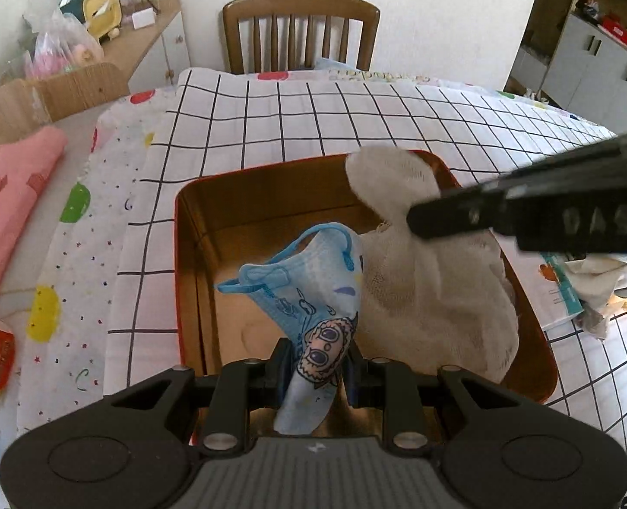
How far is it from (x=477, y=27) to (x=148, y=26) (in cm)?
110.6

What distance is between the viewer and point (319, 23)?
0.80 m

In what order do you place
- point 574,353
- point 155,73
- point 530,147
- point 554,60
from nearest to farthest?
point 574,353 < point 530,147 < point 155,73 < point 554,60

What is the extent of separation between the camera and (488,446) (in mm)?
51

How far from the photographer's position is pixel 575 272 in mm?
229

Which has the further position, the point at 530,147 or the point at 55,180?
the point at 530,147

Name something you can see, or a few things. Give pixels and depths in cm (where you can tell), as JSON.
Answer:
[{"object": "booklet", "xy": [561, 288], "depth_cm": 20.3}, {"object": "open red box", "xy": [185, 284], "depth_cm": 16.3}, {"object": "blue cartoon face mask", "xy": [315, 301], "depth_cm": 12.7}, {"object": "pink pillow", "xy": [4, 206]}, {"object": "checked cloth", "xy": [319, 120], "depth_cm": 33.2}, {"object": "wooden chair", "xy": [302, 4], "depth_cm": 72.3}]

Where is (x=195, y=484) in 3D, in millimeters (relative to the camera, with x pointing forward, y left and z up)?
(43, 21, -40)

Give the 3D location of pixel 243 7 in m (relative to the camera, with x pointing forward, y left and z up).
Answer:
(0.709, 0.200, 0.711)

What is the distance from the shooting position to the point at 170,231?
0.24 m

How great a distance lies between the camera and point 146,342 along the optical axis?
0.622 feet

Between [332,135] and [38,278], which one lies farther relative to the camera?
[332,135]

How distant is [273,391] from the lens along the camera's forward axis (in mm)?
90

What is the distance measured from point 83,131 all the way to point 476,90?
0.58 metres

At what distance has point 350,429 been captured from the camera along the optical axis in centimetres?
16.6

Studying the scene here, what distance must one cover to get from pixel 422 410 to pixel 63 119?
565mm

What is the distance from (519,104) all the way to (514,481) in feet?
1.88

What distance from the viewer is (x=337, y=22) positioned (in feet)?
2.58
